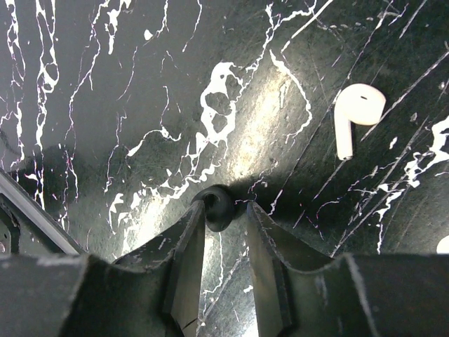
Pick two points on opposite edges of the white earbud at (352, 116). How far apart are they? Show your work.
Actual span ≈ 2.5 cm
Opposite edges: (336, 138), (374, 88)
Span in pixels = √((374 − 336)² + (138 − 88)²) = 63 px
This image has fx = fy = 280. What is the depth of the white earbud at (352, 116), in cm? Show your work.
Depth = focal length × actual span ÷ span in pixels = 280 × 2.5 ÷ 63 = 11.1 cm
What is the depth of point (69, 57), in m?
0.20
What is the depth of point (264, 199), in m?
0.15
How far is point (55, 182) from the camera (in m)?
0.25
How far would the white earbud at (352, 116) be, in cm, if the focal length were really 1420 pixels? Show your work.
Depth = focal length × actual span ÷ span in pixels = 1420 × 2.5 ÷ 63 = 56.3 cm
